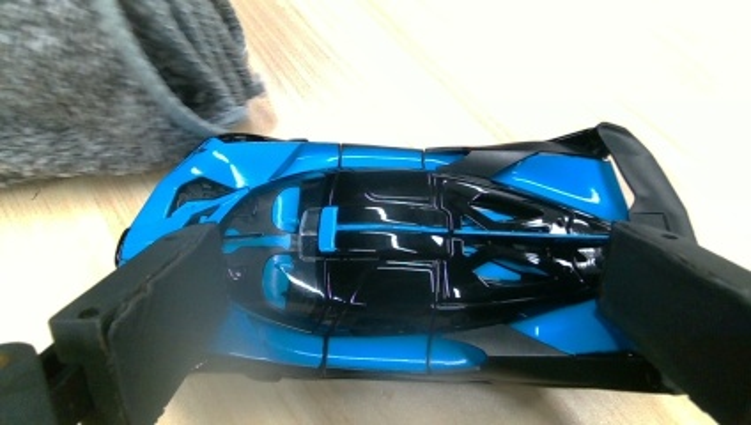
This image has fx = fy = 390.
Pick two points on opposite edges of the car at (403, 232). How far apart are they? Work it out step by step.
Real size ≈ 5.8 cm
Edge pixels: (398, 374), (407, 149)
Apparent size = √((407 − 398)² + (374 − 149)²) = 225 px
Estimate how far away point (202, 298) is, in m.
0.08
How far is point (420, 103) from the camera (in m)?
0.15
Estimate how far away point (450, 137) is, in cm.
14.6
